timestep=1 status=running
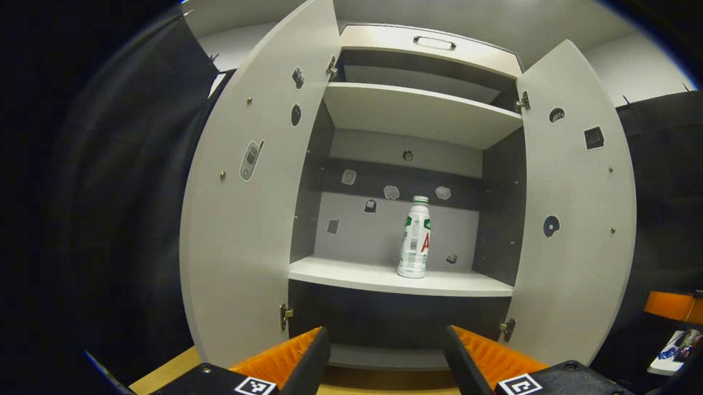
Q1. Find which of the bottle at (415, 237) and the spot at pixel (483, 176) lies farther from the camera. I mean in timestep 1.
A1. the spot at pixel (483, 176)

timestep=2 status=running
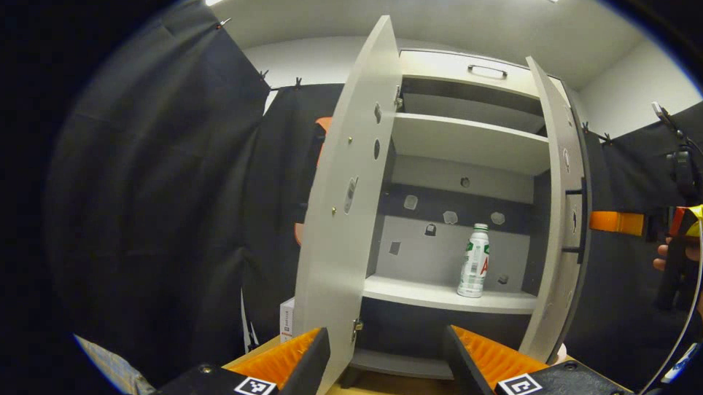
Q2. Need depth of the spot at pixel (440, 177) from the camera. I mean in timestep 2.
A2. 0.688 meters

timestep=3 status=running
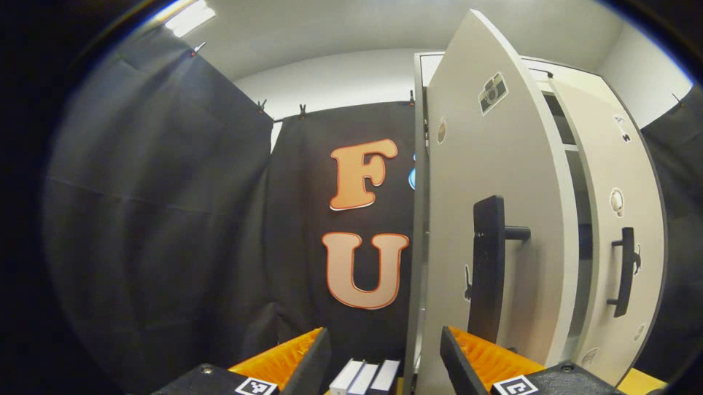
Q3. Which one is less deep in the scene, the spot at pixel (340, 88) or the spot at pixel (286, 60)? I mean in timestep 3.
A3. the spot at pixel (340, 88)

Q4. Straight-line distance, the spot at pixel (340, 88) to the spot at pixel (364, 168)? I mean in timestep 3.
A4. 0.620 meters

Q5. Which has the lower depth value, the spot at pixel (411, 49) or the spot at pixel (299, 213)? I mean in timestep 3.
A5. the spot at pixel (299, 213)

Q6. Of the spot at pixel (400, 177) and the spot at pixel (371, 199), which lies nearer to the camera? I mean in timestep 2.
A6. the spot at pixel (371, 199)

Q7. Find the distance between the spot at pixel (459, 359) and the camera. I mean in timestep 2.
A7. 0.085 meters

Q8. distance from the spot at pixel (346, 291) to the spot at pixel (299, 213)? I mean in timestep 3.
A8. 0.379 meters

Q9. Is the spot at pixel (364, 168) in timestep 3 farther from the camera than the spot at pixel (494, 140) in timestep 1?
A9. yes

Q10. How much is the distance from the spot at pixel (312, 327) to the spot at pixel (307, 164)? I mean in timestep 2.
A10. 0.856 meters

